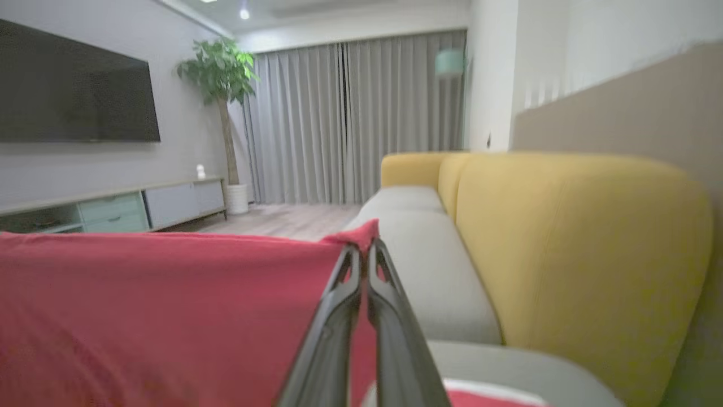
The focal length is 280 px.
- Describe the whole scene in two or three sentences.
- A gripper holds up a red cloth in a living room, next to a sofa with light grey seats and a yellow back. On the left, a dark TV hangs on the wall above a low cabinet, with a potted tree near the corner. Grey curtains cover the far wall, and a mint-green lamp shade is visible in front of them.
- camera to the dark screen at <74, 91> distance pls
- 186 cm
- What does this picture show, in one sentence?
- It shows a gripper pinching a red cloth beside a yellow and grey sofa in a living room with a wall-mounted TV, a potted tree and closed grey curtains.
